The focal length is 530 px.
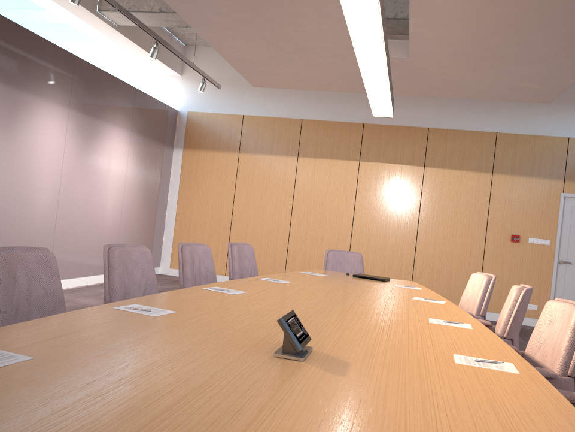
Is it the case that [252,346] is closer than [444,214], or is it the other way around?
[252,346]

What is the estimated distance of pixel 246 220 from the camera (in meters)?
9.49

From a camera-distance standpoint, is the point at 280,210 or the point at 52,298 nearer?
the point at 52,298

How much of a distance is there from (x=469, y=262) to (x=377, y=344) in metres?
6.92

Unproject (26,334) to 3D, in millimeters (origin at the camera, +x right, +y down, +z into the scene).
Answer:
(-872, 394, 1785)

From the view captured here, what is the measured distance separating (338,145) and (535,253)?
12.0ft

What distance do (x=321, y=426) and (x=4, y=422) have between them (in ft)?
2.22

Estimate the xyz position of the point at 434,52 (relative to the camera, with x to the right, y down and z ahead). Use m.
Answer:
(1.50, -1.66, 5.38)

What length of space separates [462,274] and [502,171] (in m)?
1.79

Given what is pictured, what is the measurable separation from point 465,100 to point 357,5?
21.4 ft

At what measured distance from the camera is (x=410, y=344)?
228 cm

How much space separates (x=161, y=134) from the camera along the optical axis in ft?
30.6

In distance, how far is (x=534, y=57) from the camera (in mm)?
5206

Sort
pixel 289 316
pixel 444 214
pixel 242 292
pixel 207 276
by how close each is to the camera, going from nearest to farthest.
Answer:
pixel 289 316 → pixel 242 292 → pixel 207 276 → pixel 444 214

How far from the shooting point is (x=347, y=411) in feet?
4.48

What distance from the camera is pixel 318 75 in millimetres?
6680

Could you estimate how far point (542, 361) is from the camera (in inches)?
117

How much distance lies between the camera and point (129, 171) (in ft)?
27.6

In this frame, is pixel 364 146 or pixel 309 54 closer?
pixel 309 54

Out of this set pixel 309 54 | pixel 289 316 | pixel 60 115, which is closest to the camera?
pixel 289 316

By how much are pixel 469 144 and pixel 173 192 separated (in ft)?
17.3

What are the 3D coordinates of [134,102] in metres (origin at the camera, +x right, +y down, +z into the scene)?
(-2.40, -1.79, 8.36)

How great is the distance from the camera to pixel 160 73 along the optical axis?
383 inches
